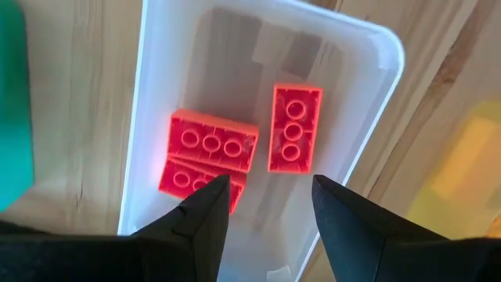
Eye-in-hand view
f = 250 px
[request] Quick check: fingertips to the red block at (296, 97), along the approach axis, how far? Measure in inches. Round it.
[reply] about 3 inches
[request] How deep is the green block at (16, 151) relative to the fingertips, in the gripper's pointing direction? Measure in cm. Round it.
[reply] about 9 centimeters
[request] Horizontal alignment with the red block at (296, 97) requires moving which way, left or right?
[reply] right
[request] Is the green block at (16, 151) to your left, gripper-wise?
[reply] yes
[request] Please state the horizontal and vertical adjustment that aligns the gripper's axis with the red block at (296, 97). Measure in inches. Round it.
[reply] 1 inch right; 1 inch up
